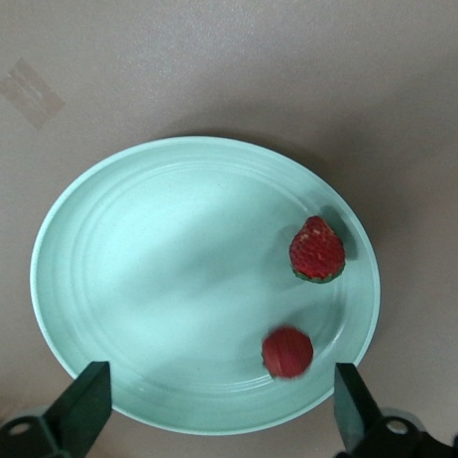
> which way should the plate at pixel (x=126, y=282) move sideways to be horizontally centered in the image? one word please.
right
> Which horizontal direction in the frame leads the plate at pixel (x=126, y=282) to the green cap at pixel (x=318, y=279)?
right
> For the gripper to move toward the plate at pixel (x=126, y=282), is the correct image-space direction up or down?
up
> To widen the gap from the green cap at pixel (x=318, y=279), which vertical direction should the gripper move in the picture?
down
